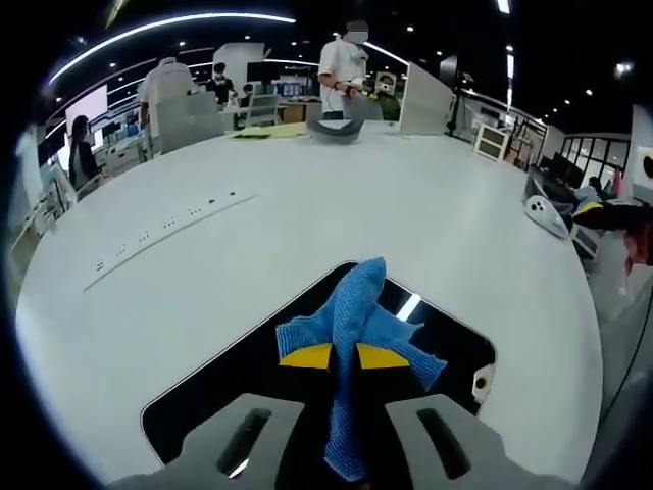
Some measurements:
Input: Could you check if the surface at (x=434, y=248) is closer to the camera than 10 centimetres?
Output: No
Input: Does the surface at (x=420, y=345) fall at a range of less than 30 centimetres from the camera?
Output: Yes
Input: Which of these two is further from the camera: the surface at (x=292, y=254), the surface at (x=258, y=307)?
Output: The surface at (x=292, y=254)
